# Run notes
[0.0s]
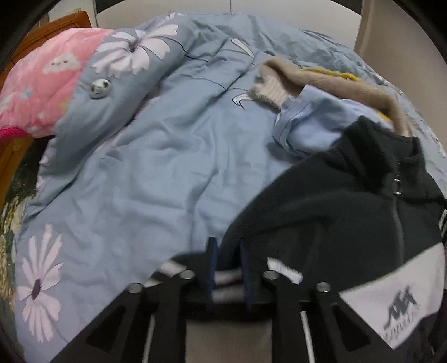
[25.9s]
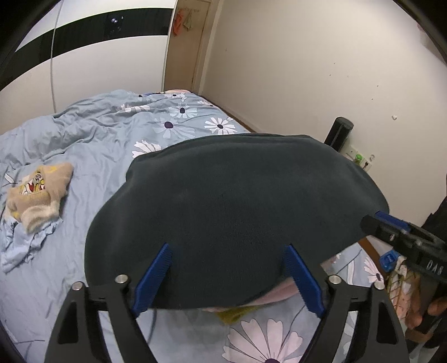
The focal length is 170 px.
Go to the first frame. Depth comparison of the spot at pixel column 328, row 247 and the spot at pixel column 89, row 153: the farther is the spot at pixel column 89, row 153.
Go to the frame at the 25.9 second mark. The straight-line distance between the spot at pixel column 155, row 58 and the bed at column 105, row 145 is 1.08 m.
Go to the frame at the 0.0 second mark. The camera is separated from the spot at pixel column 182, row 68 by 0.26 m.
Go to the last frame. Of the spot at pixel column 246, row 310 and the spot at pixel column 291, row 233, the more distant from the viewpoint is the spot at pixel column 246, row 310.
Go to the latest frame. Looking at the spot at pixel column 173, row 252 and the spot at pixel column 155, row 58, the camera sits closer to the spot at pixel column 173, row 252.
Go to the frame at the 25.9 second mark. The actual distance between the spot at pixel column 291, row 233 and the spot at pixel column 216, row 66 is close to 2.86 m.
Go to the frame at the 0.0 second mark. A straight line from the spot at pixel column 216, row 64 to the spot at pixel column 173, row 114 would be 0.19 m long.
